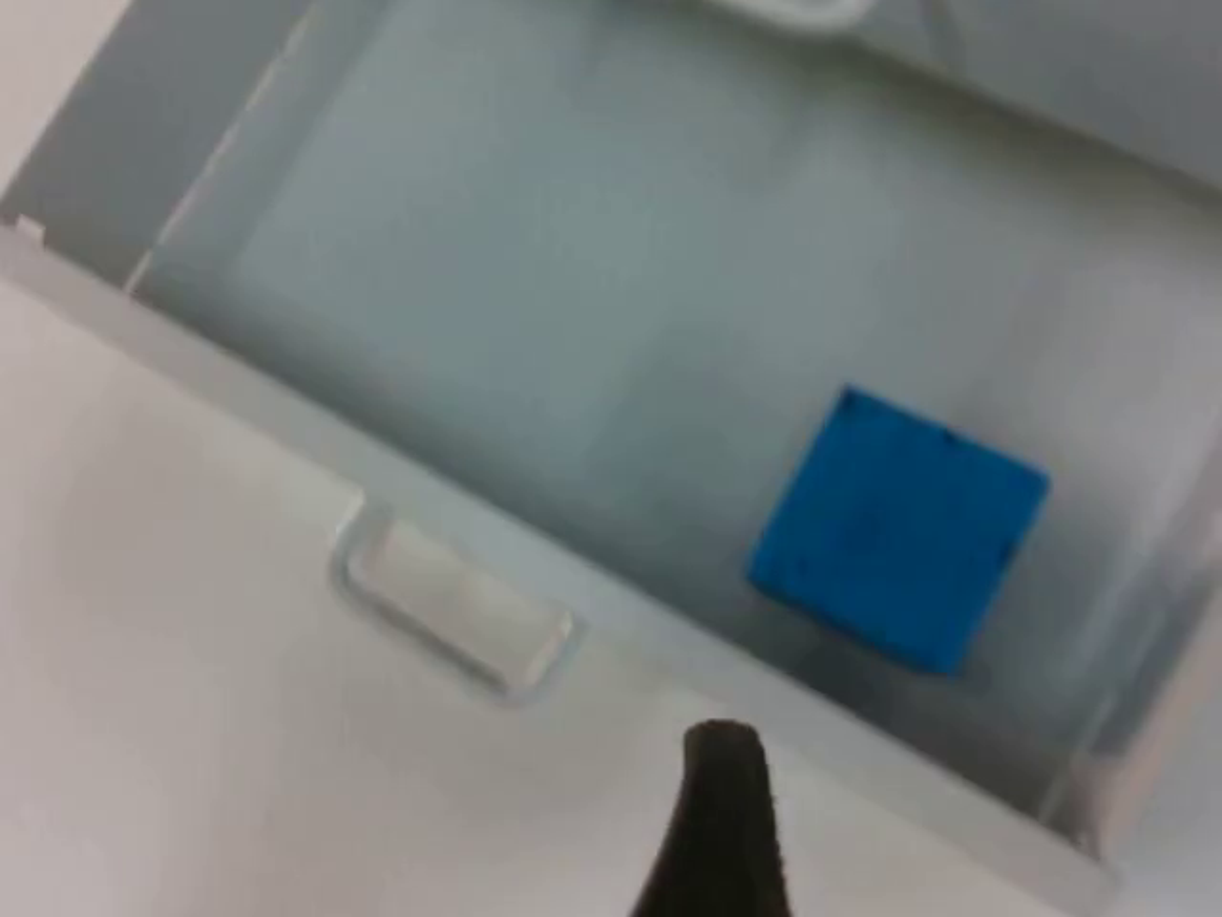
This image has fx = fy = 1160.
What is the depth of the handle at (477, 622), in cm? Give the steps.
True size: about 7.5 cm
Edge pixels: (336, 540), (556, 668)
Size in pixels = sqrt((556 - 336)^2 + (668 - 540)^2) = 255 px
Distance = focal length * true size / size in pixels = 1160 * 7.5 / 255 = 34.1 cm
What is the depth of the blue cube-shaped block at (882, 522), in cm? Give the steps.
True size: about 5.1 cm
Edge pixels: (795, 479), (1000, 581)
Size in pixels = sqrt((1000 - 795)^2 + (581 - 479)^2) = 229 px
Distance = focal length * true size / size in pixels = 1160 * 5.1 / 229 = 25.8 cm
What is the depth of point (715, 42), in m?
0.342
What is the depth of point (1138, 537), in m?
0.312
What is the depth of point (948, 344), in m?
0.335
